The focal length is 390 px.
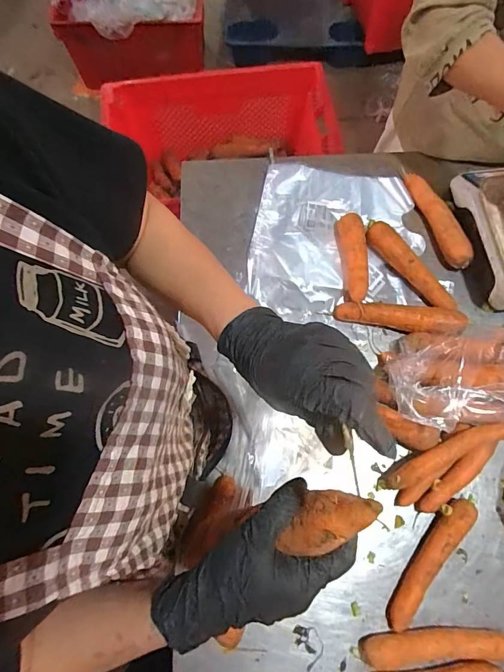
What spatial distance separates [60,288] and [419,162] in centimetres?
74.6

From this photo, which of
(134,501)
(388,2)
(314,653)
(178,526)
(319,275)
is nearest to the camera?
(134,501)

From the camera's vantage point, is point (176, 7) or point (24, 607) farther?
point (176, 7)

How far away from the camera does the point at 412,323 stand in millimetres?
633

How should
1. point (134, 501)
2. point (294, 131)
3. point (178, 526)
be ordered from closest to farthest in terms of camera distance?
point (134, 501), point (178, 526), point (294, 131)

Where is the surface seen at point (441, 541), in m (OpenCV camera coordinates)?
(0.262, 0.284, 0.539)

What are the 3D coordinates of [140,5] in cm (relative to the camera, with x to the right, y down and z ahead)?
(-46.0, -136.4, 161.1)

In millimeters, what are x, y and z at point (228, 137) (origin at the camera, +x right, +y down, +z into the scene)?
(-73, -632, 1240)

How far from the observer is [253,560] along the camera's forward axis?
0.280 meters

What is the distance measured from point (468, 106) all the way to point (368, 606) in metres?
0.810

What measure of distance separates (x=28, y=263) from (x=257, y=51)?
6.571ft

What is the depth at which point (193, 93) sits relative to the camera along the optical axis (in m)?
1.123

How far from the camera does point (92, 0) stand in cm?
160.7

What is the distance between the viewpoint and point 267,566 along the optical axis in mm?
278

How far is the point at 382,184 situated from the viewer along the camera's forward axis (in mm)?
740

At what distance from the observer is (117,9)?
1.610 meters

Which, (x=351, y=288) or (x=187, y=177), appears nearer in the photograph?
(x=351, y=288)

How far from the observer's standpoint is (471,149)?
724mm

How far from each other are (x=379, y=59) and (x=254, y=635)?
6.935ft

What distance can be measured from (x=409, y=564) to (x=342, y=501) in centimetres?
38.0

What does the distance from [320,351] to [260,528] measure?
13.5cm

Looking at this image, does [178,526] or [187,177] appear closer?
[178,526]

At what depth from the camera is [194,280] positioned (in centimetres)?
36.4
